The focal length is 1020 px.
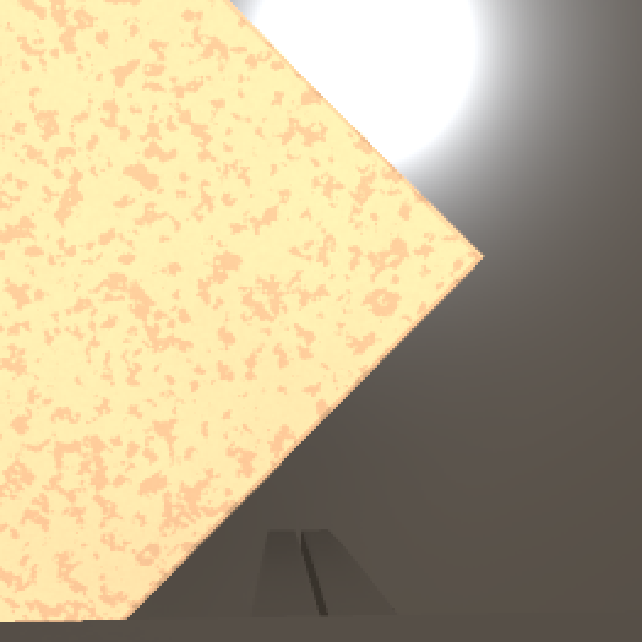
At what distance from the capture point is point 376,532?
19.2 cm

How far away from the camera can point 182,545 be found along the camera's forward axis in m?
0.144

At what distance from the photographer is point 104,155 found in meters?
0.138

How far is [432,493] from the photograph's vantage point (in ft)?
0.630
